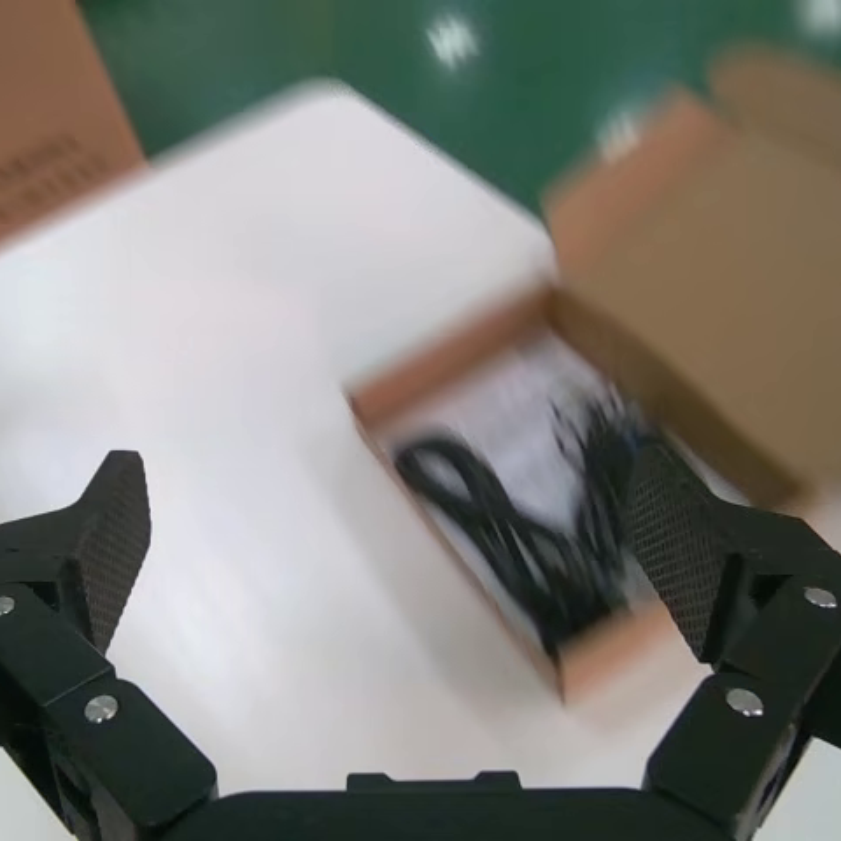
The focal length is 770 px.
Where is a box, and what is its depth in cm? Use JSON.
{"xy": [813, 289], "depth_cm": 44.2}
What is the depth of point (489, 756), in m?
0.418
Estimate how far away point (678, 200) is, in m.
0.499
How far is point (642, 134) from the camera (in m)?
0.523
